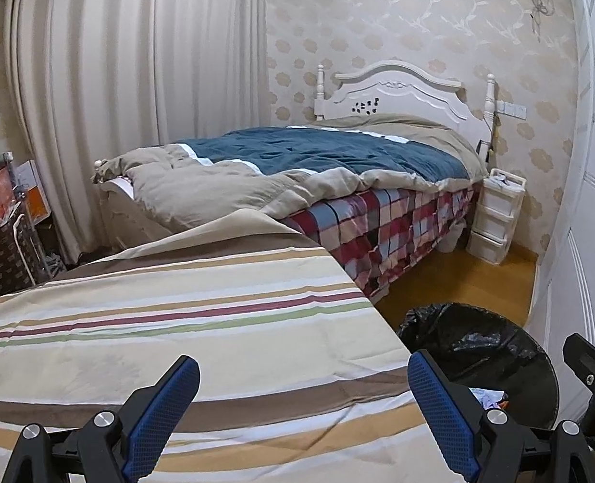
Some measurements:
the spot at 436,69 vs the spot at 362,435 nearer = the spot at 362,435
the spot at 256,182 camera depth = 0.591 m
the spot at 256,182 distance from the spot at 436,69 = 2.024 m
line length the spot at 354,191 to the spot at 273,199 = 0.297 m
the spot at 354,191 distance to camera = 0.787 m
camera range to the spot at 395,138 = 1.683 m
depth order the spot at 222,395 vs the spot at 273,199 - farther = the spot at 273,199
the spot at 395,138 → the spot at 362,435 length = 1.783 m
